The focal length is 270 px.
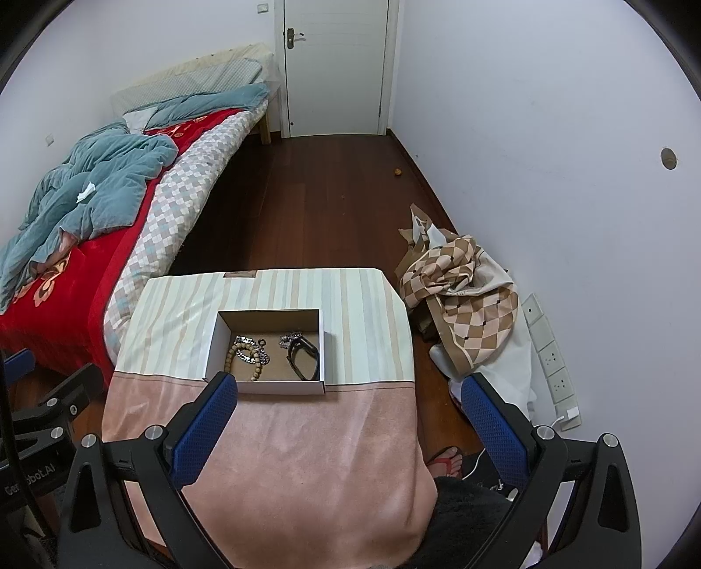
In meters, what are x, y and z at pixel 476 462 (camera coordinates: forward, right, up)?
(0.635, 0.383, -0.498)

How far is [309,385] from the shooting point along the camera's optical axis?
0.356 meters

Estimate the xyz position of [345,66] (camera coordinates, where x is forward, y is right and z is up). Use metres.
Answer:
(1.522, -0.026, 1.788)

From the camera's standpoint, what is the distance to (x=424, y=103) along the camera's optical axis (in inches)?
49.71

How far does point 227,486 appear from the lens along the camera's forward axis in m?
0.297

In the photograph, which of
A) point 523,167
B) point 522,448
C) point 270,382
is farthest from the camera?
point 523,167

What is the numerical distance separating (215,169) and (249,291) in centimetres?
70.1

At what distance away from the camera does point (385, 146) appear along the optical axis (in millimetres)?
1907

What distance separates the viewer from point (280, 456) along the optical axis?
1.105 feet

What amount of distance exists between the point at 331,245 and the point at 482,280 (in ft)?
2.257

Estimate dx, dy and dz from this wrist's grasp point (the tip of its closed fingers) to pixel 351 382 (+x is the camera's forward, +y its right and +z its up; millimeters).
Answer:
(282, 2, -97)

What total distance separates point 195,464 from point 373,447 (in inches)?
13.45

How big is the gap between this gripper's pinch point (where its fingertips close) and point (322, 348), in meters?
0.246

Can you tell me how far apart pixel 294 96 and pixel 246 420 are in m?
2.265

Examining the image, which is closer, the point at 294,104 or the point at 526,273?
the point at 526,273

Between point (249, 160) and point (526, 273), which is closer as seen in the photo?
point (526, 273)

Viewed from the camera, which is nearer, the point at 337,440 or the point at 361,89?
the point at 337,440

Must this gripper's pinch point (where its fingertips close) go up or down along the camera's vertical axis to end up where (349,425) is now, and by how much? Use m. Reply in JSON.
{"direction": "down", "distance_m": 0.154}

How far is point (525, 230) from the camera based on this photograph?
708 millimetres

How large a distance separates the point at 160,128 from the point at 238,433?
1970mm

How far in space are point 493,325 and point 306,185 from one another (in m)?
1.305

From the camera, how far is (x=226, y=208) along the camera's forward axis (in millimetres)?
1381

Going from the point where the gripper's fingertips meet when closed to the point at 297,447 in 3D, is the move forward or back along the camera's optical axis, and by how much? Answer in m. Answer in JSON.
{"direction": "forward", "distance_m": 0.218}

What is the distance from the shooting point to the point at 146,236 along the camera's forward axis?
0.572 meters

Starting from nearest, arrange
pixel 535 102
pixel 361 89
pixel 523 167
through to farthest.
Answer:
1. pixel 535 102
2. pixel 523 167
3. pixel 361 89

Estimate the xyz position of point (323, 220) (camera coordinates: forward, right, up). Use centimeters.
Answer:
(132.2, -12.7, 38.5)

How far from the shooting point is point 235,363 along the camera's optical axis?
0.418 metres
